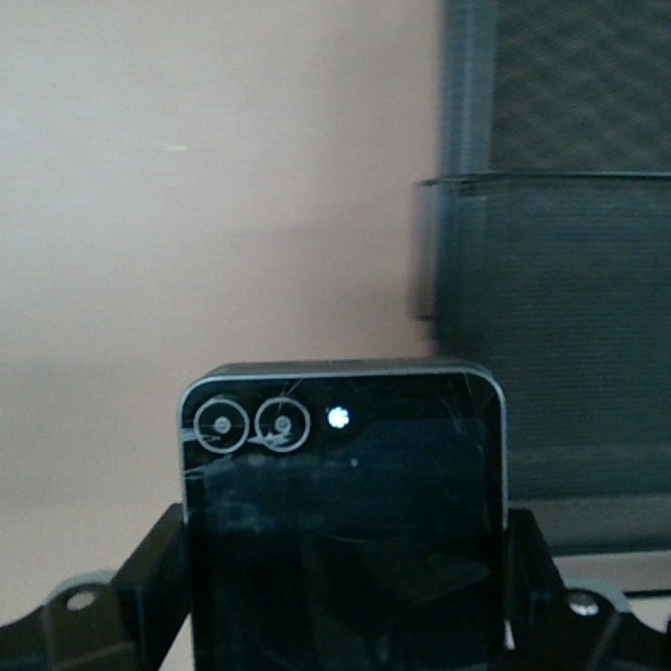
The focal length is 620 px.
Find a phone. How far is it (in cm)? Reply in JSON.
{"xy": [345, 481], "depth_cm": 14.0}
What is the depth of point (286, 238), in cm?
39.9
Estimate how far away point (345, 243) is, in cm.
40.3
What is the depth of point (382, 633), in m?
0.144
